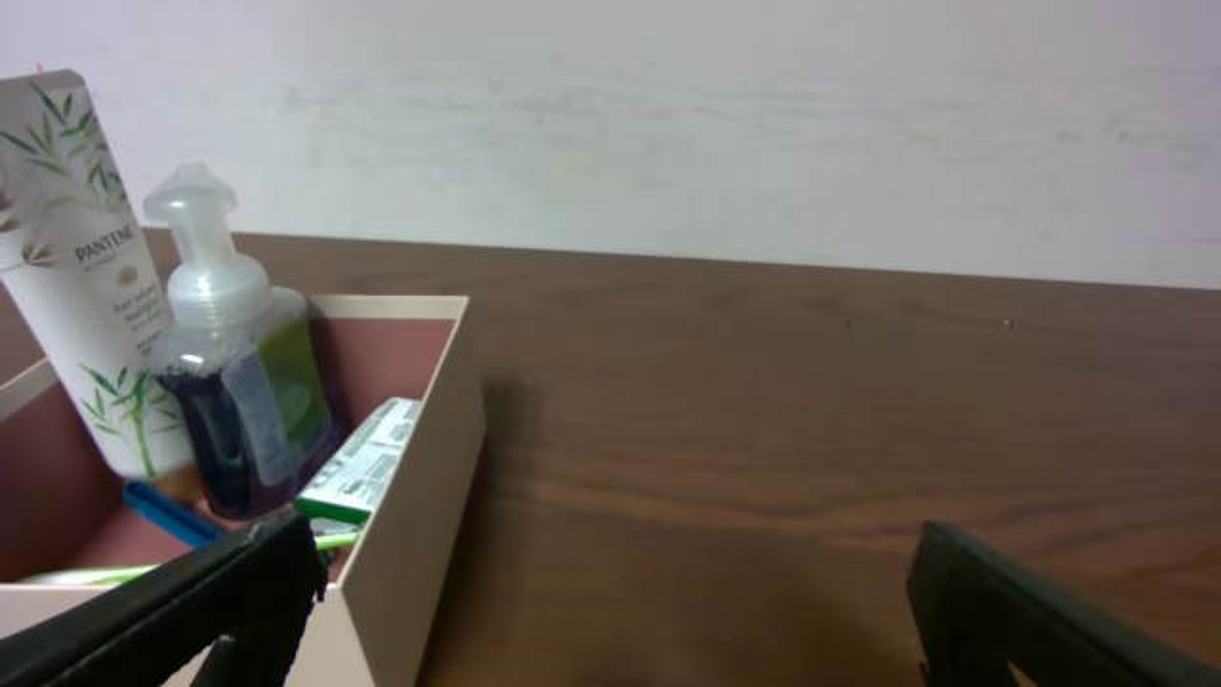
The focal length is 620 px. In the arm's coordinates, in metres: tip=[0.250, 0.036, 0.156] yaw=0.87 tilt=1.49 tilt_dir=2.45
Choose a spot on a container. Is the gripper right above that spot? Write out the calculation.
Container: pixel (413, 554)
Spot straight below the gripper: below the picture
Gap right in the picture ≈ -0.081 m
Gap up in the picture ≈ 0.102 m
Picture right, in the arm's axes = (cos(yaw), sin(yaw)) = (cos(0.87), sin(0.87)) = (0.645, 0.764)
Picture up, in the arm's axes = (-sin(yaw), cos(yaw)) = (-0.764, 0.645)
Move = gap right * picture right + gap up * picture up = -0.081 * (0.645, 0.764) + 0.102 * (-0.764, 0.645) = (-0.130, 0.004) m
Target = tip + move = (0.250, 0.036) + (-0.130, 0.004) = (0.120, 0.040) m
Distance to move = sqrt((-0.130)^2 + 0.004^2) = 0.130 m
Lined up (within 0.02 m)? 0.130 >= 0.02, so no
